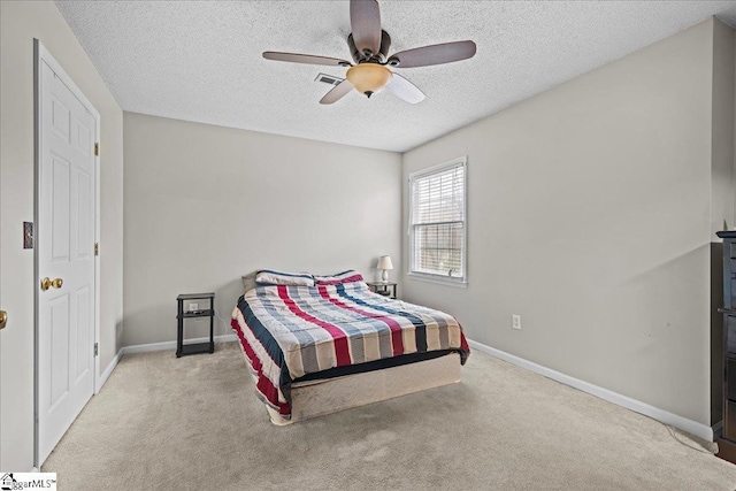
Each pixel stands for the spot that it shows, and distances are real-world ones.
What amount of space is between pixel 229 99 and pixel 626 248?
3.63 metres

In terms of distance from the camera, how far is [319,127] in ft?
13.6

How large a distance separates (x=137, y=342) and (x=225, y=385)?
5.18ft

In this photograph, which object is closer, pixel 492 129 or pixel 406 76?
pixel 406 76

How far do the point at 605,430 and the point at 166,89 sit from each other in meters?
4.34

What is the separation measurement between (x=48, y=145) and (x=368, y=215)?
357 cm

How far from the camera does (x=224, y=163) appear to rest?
13.7ft

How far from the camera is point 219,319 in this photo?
415cm

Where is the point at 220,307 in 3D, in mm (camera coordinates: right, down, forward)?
(-1743, 732, 4148)

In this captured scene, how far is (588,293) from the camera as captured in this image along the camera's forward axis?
2.85 meters

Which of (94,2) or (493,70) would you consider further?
(493,70)

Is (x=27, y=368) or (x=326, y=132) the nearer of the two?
(x=27, y=368)

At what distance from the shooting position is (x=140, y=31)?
2359mm

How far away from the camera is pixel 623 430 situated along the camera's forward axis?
2.25m

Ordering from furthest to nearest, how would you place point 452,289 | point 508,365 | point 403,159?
point 403,159 → point 452,289 → point 508,365

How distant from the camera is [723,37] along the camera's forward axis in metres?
2.23

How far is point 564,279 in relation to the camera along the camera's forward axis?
304 centimetres

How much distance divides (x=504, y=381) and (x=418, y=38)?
278 centimetres

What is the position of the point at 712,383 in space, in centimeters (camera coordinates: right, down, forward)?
(214, 86, 218)

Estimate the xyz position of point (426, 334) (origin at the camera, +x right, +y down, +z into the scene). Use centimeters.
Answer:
(45, 69, 275)

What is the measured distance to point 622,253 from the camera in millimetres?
2621

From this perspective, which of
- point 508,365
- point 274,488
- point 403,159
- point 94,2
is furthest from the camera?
point 403,159

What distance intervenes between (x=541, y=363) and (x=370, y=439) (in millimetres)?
1917
